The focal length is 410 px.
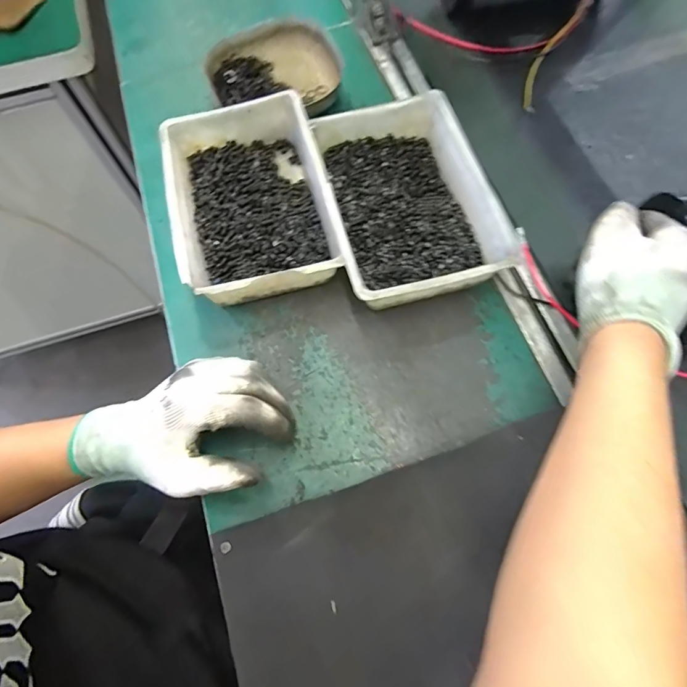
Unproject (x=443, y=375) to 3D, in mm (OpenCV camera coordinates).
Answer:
(87, 28, 356)

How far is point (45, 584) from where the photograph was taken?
0.29 m

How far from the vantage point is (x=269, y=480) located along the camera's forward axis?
33.0 centimetres

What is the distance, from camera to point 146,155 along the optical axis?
463mm

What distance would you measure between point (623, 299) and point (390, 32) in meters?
0.43

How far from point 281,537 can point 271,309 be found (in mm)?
193

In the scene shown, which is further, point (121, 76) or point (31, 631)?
point (121, 76)

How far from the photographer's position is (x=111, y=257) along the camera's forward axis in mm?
816

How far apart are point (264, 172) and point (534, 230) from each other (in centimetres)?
28.2

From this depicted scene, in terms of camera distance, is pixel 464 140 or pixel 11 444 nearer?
pixel 11 444

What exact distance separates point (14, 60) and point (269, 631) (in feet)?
2.22

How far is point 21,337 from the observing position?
100.9cm

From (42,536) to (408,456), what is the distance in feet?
1.04

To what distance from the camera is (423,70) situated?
489 millimetres

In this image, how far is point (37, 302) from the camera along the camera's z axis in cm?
92.0

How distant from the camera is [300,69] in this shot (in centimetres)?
48.6

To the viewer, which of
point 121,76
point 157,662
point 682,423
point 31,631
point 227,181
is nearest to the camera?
point 31,631

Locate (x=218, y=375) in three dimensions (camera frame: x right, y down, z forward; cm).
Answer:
(-9.3, 2.4, 30.6)

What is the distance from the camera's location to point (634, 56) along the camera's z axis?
1.568 feet

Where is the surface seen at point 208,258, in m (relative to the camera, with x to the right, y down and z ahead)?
(-0.123, -0.078, 0.377)

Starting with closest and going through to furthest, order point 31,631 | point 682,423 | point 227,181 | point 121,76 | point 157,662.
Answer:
point 31,631, point 157,662, point 682,423, point 227,181, point 121,76

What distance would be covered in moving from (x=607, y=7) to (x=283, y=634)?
2.520 ft
